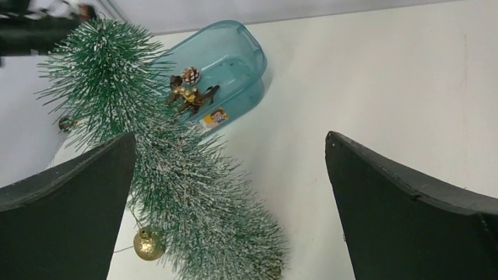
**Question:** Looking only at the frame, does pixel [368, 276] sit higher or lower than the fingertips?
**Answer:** lower

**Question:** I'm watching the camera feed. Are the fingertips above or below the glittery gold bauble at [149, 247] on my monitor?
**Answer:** above

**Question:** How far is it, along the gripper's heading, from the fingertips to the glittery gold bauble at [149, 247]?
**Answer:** 2.2 cm

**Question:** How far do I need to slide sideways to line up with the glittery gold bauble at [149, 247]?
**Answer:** 8.9 cm left

